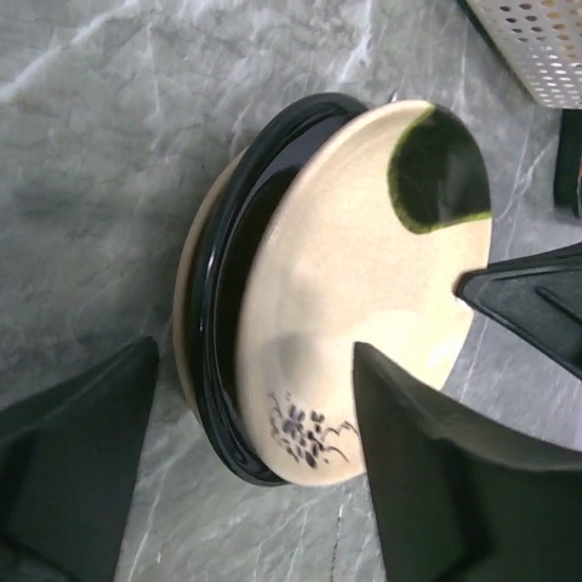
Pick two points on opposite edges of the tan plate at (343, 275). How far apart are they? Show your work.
Real size ≈ 14.1 cm
Opposite edges: (293, 481), (431, 104)
Apparent size = sqrt((431 - 293)^2 + (481 - 104)^2) = 401 px
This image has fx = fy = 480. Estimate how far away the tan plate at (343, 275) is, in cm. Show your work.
Depth = focal length * real size / apparent size = 480 * 14.1 / 401 = 16.9 cm
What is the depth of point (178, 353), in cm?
16.4
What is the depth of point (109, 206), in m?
0.157
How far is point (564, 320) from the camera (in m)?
0.227
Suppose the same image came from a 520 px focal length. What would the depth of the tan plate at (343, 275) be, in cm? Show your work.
Depth = focal length * real size / apparent size = 520 * 14.1 / 401 = 18.3 cm
